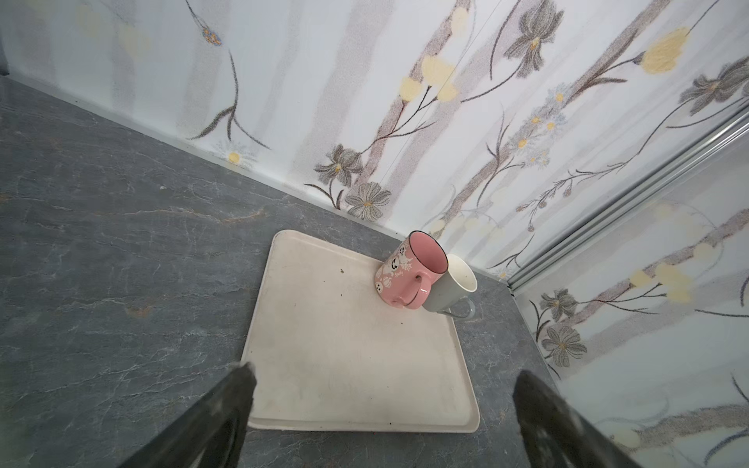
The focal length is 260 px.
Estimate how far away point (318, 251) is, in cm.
46.9
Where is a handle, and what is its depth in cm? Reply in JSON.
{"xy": [425, 286], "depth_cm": 40.2}
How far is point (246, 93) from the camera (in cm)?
44.5
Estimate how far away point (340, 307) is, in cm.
42.2
